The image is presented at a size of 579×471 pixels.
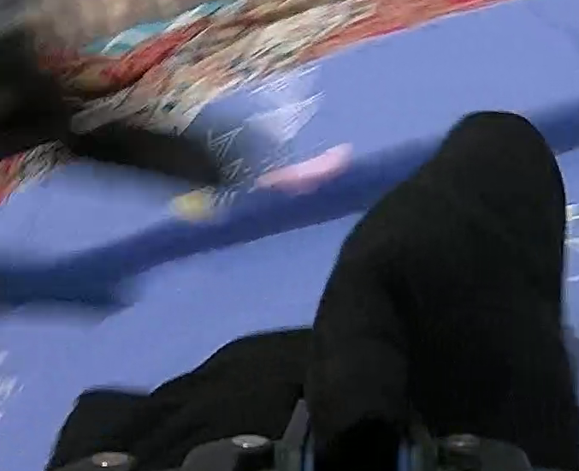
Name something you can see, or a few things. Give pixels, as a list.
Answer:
- black pants [453,271]

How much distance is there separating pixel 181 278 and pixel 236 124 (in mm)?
157

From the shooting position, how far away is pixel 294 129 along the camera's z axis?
1.781ft

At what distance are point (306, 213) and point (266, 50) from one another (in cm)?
34.0

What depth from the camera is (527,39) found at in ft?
1.577

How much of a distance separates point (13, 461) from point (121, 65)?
0.854m

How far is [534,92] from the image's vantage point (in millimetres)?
441

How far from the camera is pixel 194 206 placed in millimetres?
546

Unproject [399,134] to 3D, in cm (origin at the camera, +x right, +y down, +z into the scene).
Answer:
(8.3, -7.7, 47.6)

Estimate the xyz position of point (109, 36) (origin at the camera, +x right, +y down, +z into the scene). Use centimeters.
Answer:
(-39.3, -42.8, 130.0)

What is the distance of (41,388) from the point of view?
1.613 feet

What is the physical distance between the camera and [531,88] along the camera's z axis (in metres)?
0.446

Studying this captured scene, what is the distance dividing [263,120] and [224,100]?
77 mm

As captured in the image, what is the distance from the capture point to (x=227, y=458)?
0.088m

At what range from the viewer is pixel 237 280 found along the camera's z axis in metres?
0.495
